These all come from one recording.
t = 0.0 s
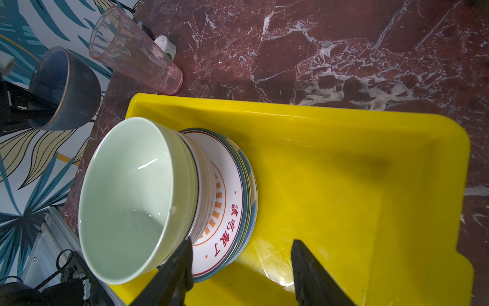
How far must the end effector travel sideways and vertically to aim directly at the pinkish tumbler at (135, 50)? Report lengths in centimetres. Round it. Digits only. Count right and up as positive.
(-17, 10)

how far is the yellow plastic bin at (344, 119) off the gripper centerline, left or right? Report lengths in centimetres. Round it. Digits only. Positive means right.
9

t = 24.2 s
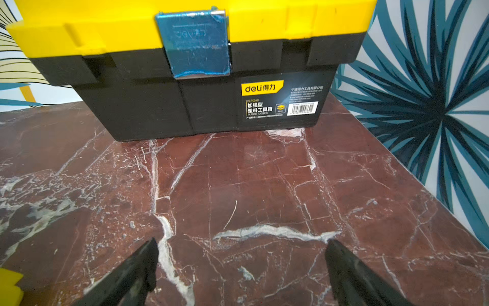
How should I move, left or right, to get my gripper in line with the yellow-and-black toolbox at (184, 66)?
left

